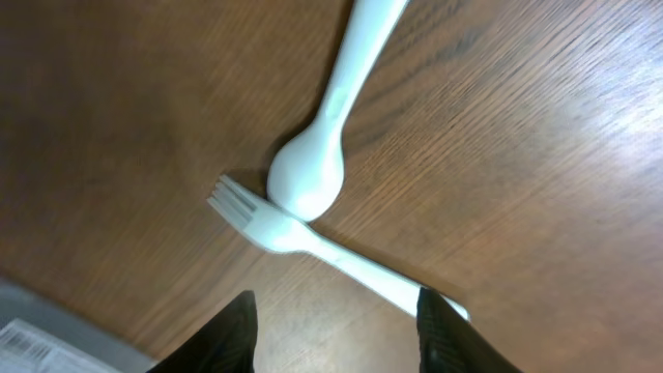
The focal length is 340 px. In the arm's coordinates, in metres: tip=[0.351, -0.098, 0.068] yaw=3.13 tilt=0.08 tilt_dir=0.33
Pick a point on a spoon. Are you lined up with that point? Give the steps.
Spoon: pixel (305, 179)
Going straight down, the gripper lands at: (341, 190)
Error right in the picture ≈ -0.016 m
Error up in the picture ≈ 0.007 m
Picture right, in the arm's axes = (cos(yaw), sin(yaw)) = (cos(3.13), sin(3.13)) = (-1.000, 0.012)
Picture up, in the arm's axes = (-sin(yaw), cos(yaw)) = (-0.012, -1.000)
Move = error right · picture right + error up · picture up = -0.016 · (-1.000, 0.012) + 0.007 · (-0.012, -1.000) = (0.016, -0.007) m
Target = tip + move = (0.351, -0.098) + (0.016, -0.007) = (0.367, -0.105) m
Length of the move = √(0.016² + (-0.007)²) = 0.017 m
Lined up (within 0.02 m)? 0.017 < 0.02, so yes
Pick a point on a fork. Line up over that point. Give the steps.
Fork: pixel (270, 228)
Going straight down, the gripper lands at: (341, 190)
Error right in the picture ≈ -0.034 m
Error up in the picture ≈ -0.019 m
Picture right, in the arm's axes = (cos(yaw), sin(yaw)) = (cos(3.13), sin(3.13)) = (-1.000, 0.012)
Picture up, in the arm's axes = (-sin(yaw), cos(yaw)) = (-0.012, -1.000)
Move = error right · picture right + error up · picture up = -0.034 · (-1.000, 0.012) + (-0.019) · (-0.012, -1.000) = (0.034, 0.019) m
Target = tip + move = (0.351, -0.098) + (0.034, 0.019) = (0.385, -0.079) m
Length of the move = √(0.034² + 0.019²) = 0.039 m
Lined up before the move (within 0.02 m)? 0.039 ≥ 0.02, so no
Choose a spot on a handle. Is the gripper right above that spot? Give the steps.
Handle: pixel (357, 40)
Going straight down, the gripper lands at: (341, 190)
Error right in the picture ≈ 0.005 m
Error up in the picture ≈ 0.066 m
Picture right, in the arm's axes = (cos(yaw), sin(yaw)) = (cos(3.13), sin(3.13)) = (-1.000, 0.012)
Picture up, in the arm's axes = (-sin(yaw), cos(yaw)) = (-0.012, -1.000)
Move = error right · picture right + error up · picture up = 0.005 · (-1.000, 0.012) + 0.066 · (-0.012, -1.000) = (-0.006, -0.066) m
Target = tip + move = (0.351, -0.098) + (-0.006, -0.066) = (0.345, -0.164) m
Length of the move = √((-0.006)² + (-0.066)²) = 0.066 m
Lined up (within 0.02 m)? 0.066 ≥ 0.02, so no
